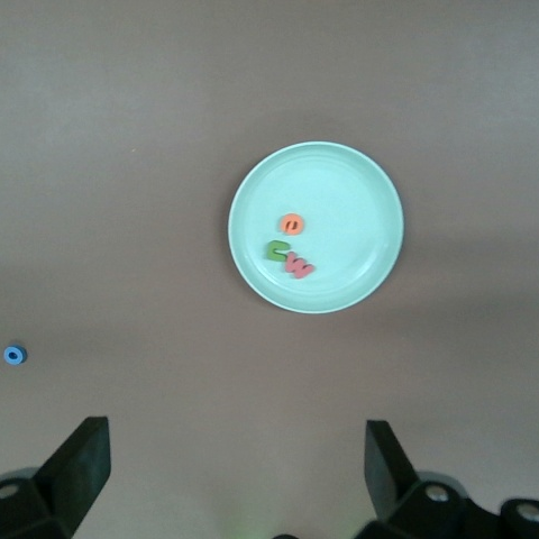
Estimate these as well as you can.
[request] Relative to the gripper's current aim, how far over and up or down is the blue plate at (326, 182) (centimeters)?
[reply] right 7.9 and up 12.2
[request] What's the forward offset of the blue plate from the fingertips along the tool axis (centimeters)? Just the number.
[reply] 35.4
